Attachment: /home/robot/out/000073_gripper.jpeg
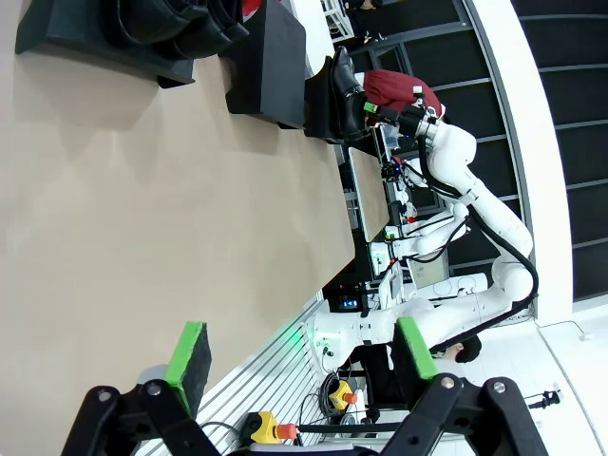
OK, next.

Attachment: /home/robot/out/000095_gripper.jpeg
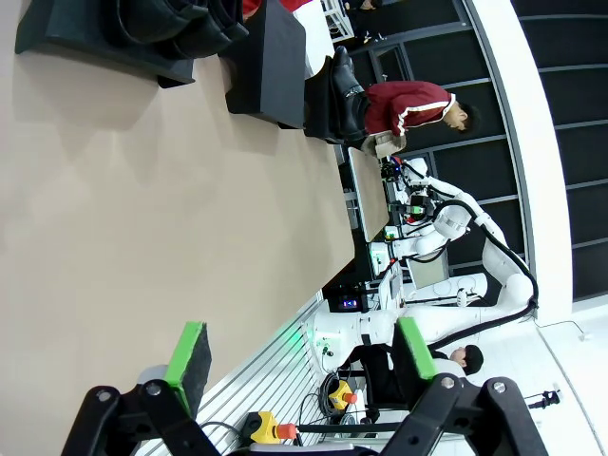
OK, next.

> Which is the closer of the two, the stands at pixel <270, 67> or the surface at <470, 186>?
The stands at pixel <270, 67>.
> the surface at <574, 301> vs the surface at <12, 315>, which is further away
The surface at <574, 301>.
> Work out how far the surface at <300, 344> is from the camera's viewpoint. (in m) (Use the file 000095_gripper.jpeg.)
0.999 metres.
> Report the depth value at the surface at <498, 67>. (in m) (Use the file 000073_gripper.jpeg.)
3.607 metres.
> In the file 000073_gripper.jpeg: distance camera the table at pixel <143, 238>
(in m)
0.362 metres.
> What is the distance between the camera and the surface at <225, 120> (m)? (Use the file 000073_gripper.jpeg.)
0.563 metres.
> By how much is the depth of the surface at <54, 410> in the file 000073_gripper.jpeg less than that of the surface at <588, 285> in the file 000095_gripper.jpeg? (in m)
3.371 metres.
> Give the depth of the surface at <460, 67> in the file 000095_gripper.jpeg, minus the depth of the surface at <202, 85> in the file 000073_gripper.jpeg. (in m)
3.472 metres.
